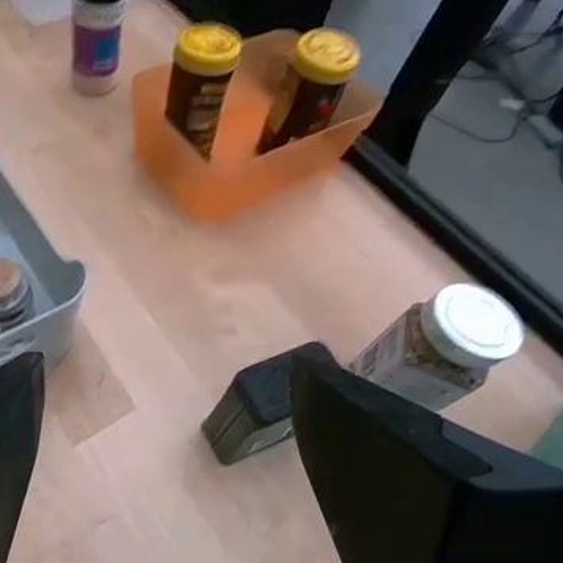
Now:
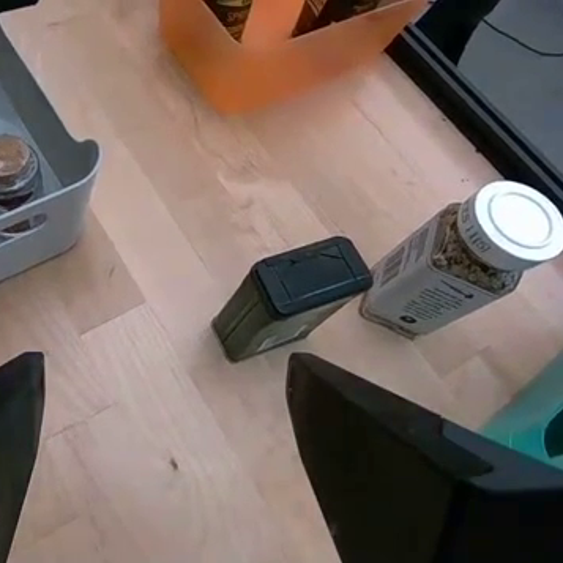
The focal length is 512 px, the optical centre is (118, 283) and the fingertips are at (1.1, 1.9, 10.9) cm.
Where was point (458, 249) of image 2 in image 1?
[426, 349]
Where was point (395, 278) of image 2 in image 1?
[372, 374]
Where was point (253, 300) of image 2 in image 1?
[238, 409]
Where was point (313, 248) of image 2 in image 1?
[290, 355]
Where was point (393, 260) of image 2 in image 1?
[369, 357]
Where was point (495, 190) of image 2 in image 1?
[451, 293]
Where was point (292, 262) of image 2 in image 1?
[273, 369]
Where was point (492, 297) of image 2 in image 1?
[464, 392]
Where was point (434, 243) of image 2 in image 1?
[404, 342]
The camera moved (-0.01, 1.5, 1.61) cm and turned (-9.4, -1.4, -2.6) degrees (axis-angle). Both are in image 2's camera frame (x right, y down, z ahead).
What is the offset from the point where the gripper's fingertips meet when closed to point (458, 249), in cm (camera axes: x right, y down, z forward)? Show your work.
In image 1: (426, 349)
Lens distortion: small
With the camera's turn undone = (426, 349) rotated by (9.4, 1.4, 2.6) degrees = (439, 279)
Parallax in y = 279 − 249 = 30 px
Pixels from centre = 279 − 283 = -4 px
Depth = (focal length × move down − pixels from centre × move ahead) / parallax = (512 × 1.5 − (-4) × 1.61) / 30 = (768 − (-6.44)) / 30 = 774.44 / 30 = 25.8 cm
Right of the camera ≈ 17.3 cm
Down from the camera ≈ -1.7 cm
From the fingertips = (right, down, depth) − fingertips = (17.3, -1.7, 25.8) − (1.1, 1.9, 10.9) = (16.2, -3.6, 14.9) cm
If I closed now, would that point be between the fingertips? no
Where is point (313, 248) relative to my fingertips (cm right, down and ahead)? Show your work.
In image 1: (290, 355)
Lens distortion: small
With the camera's turn undone = (290, 355) rotated by (9.4, 1.4, 2.6) degrees = (301, 279)
Parallax in y = 279 − 248 = 31 px
Pixels from centre = 279 − 283 = -4 px
Depth = (focal length × move down − pixels from centre × move ahead) / parallax = (512 × 1.5 − (-4) × 1.61) / 31 = (768 − (-6.44)) / 31 = 774.44 / 31 = 25.0 cm
Right of the camera = (x − centre x) × depth / focal length = (313 − 118) × 25.0 / 512 = 9.5 cm
Down from the camera = (y − centre y) × depth / focal length = (248 − 283) × 25.0 / 512 = -1.7 cm
From the fingertips = (right, down, depth) − fingertips = (9.5, -1.7, 25.0) − (1.1, 1.9, 10.9) = (8.4, -3.6, 14.1) cm
If I closed now, would that point be between the fingertips? no
